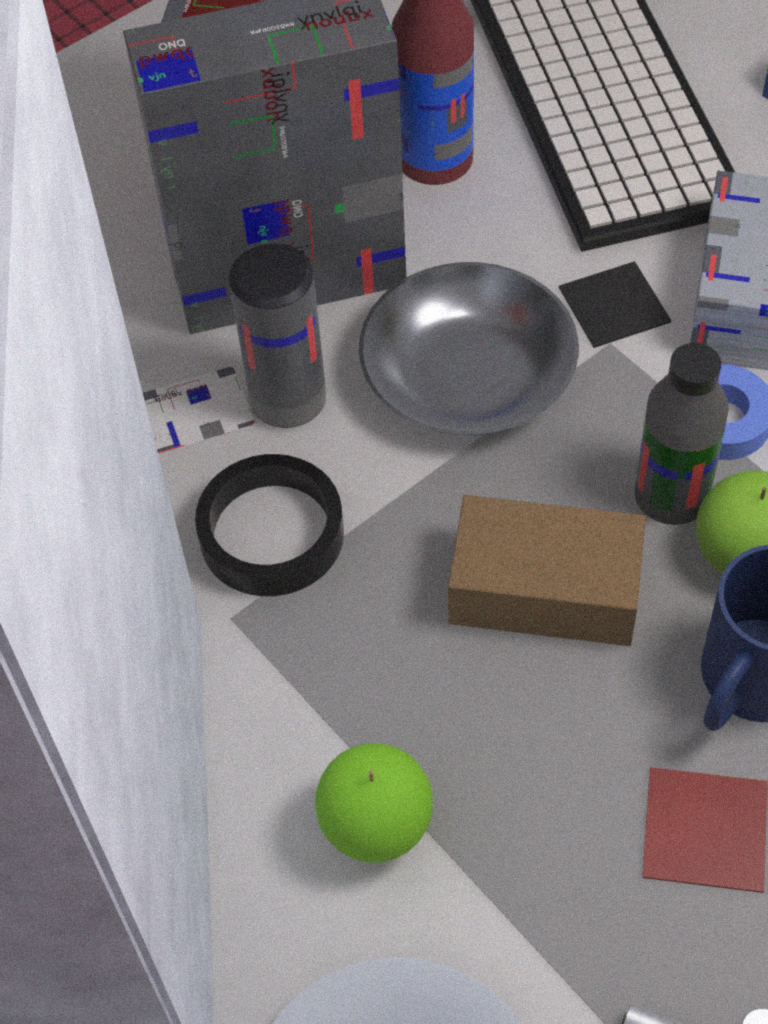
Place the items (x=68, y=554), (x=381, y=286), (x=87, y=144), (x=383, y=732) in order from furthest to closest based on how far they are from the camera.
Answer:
(x=87, y=144)
(x=381, y=286)
(x=383, y=732)
(x=68, y=554)

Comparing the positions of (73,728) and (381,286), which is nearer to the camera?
(73,728)

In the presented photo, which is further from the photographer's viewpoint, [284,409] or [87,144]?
[87,144]

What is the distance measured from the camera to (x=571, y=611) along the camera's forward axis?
1.05m

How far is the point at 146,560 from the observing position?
84.8 centimetres

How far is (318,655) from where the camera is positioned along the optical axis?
3.547 ft

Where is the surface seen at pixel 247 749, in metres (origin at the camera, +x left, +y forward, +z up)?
(0.083, 1.049, -0.144)

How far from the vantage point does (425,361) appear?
120.0 cm

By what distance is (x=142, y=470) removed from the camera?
0.87 m

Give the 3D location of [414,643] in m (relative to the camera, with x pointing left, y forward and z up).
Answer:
(-0.019, 1.083, -0.082)

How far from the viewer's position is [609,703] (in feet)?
3.46

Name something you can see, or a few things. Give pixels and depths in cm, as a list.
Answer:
- box (274, 144): 109.8 cm
- card (197, 409): 119.0 cm

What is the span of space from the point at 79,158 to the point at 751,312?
547 mm

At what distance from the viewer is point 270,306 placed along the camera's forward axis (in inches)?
42.10

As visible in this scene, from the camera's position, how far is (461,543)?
3.501 ft

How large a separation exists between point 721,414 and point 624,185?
292mm

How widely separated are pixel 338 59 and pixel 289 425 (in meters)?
0.25

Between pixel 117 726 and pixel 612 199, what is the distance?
699 mm
